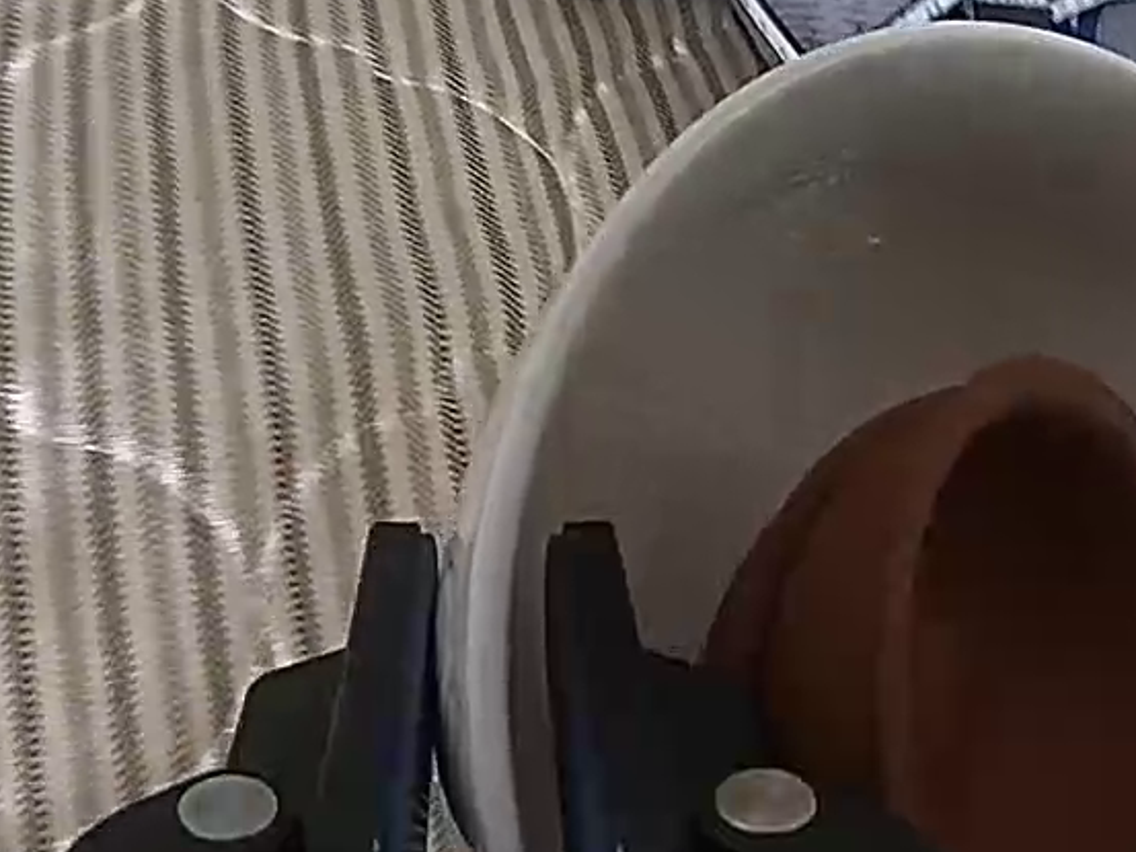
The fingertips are 7.8 centimetres off the table.
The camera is 20.2 centimetres above the table.
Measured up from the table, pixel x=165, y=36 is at 0.0 centimetres.
